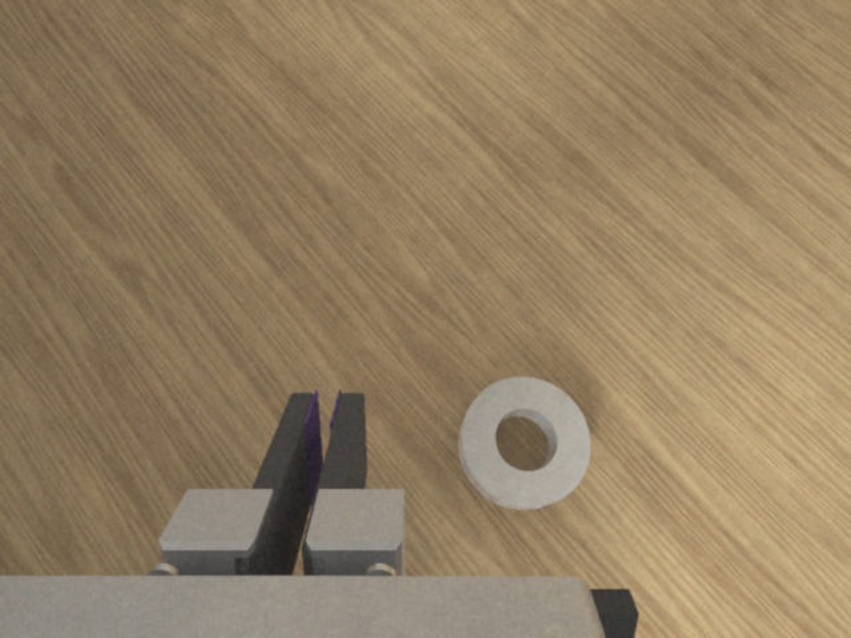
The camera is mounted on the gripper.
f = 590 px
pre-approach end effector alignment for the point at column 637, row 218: right 0.160 meters, up 0.000 meters
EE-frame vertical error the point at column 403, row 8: up 0.130 meters
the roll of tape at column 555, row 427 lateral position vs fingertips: right 0.091 meters
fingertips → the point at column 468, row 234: 0.233 meters
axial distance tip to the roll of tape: 0.130 meters
